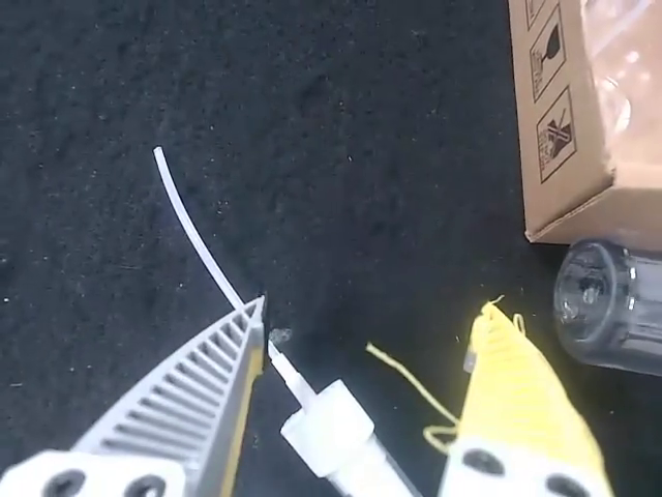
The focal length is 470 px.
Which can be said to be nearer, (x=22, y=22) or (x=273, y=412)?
(x=273, y=412)

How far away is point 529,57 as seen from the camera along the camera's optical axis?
17.9 cm

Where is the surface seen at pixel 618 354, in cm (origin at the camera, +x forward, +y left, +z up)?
(12.4, -7.9, -2.9)

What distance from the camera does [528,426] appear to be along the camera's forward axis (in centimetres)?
8.6

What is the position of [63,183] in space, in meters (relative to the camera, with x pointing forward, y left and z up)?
(0.177, 0.095, 0.022)

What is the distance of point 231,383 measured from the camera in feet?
0.32

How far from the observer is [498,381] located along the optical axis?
0.10 m

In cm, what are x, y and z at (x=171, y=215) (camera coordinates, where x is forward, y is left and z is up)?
(17.3, 5.4, 1.0)

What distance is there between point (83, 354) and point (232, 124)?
99 mm

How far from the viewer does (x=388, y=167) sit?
18.0 cm

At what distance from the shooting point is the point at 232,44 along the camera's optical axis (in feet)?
0.65

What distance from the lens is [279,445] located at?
147 mm

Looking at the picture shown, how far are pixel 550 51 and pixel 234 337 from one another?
141mm

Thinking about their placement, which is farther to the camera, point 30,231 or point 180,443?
point 30,231

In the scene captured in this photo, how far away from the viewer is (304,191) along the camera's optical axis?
17.6 centimetres

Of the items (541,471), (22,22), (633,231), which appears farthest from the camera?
(22,22)

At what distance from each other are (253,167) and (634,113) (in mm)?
152

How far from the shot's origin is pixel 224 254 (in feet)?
0.55

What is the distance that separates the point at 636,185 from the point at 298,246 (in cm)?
10.3

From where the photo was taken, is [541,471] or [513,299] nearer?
[541,471]

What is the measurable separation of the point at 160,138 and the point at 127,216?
34 mm

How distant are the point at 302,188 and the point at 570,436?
12.0 centimetres

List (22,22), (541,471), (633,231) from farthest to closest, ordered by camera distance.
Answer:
(22,22) > (633,231) > (541,471)
